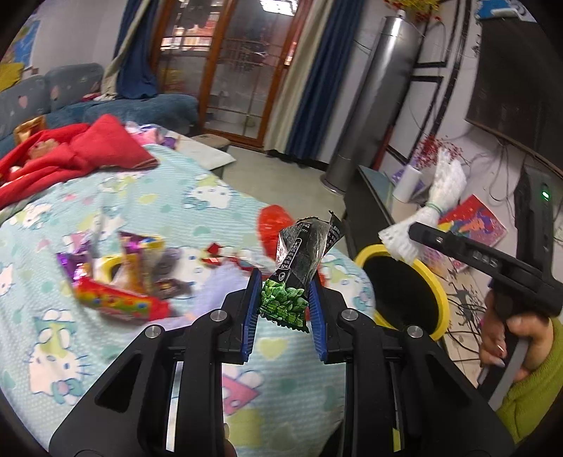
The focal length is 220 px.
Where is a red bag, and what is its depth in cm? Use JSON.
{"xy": [272, 218], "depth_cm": 27.3}
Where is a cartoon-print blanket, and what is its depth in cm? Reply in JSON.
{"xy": [282, 402], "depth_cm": 14.6}
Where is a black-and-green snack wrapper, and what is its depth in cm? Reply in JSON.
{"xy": [303, 243], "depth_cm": 11.5}
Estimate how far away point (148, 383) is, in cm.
3.9
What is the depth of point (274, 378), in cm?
16.4
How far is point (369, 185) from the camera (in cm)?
113.4
